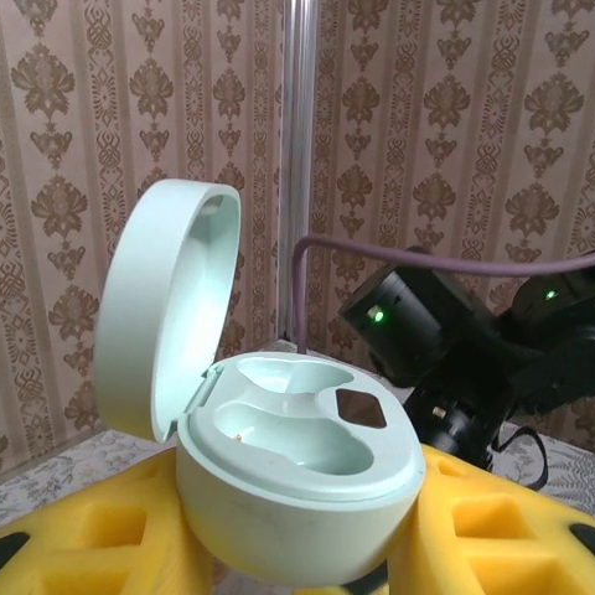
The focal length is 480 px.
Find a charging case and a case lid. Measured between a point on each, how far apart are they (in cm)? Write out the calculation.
Charging case: at (299, 490), depth ≈ 6.0 cm
Case lid: at (166, 294), depth ≈ 5.7 cm
Gap across the image ≈ 2.9 cm
Depth gap = 6.0 − 5.7 = 0.3 cm
Distance = √(gap across the image² + depth gap²) = √(2.9² + 0.3²) = 2.9 cm
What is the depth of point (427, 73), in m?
0.699
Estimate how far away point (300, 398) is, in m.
0.087
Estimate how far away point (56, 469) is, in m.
0.571
